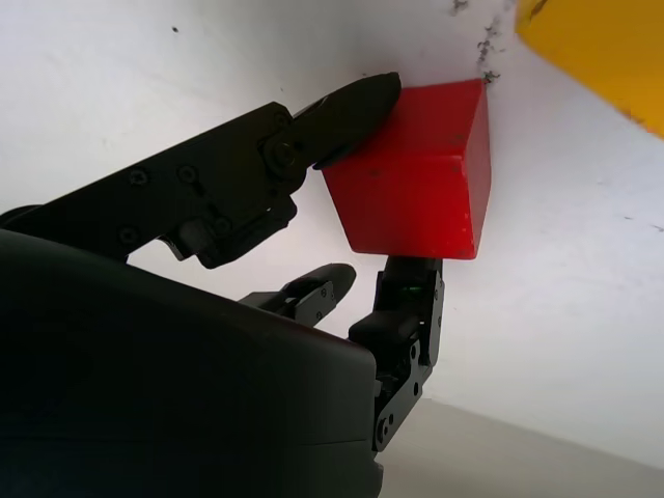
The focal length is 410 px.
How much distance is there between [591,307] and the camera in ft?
0.871

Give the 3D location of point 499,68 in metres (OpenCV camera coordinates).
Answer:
(0.055, -0.063, 0.141)

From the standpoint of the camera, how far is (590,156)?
162 millimetres

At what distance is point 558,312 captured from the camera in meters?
0.285

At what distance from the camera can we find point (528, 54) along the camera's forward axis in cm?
13.4

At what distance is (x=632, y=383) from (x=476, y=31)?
36.1cm

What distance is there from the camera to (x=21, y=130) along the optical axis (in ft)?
0.932

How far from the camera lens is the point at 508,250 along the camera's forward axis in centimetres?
23.6

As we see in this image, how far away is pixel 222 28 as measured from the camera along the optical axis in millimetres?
159

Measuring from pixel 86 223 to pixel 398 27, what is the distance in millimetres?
117

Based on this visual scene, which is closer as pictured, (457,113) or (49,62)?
(457,113)

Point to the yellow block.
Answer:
[602,51]

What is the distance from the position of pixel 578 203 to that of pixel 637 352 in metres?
0.187

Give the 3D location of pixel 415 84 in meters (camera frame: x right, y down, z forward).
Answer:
(0.029, -0.063, 0.155)

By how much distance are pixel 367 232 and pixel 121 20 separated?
0.456 ft

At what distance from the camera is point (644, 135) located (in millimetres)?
148

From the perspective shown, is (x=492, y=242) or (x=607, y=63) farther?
(x=492, y=242)

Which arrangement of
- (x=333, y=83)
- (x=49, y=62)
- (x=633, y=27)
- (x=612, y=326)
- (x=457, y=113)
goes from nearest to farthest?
(x=633, y=27)
(x=457, y=113)
(x=333, y=83)
(x=49, y=62)
(x=612, y=326)

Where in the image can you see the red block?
(420, 175)
